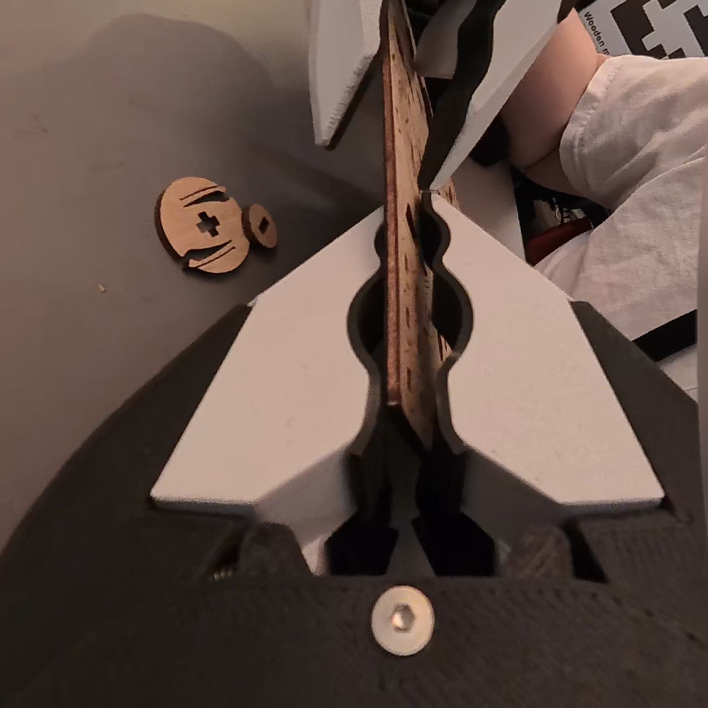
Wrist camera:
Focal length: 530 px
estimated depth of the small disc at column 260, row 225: 7.1 inches
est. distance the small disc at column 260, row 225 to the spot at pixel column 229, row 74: 2.3 inches
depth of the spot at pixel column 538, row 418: 2.9 inches
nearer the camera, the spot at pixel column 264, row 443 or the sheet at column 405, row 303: the spot at pixel column 264, row 443
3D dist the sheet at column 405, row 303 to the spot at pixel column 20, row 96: 4.3 inches
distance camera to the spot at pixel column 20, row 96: 5.1 inches
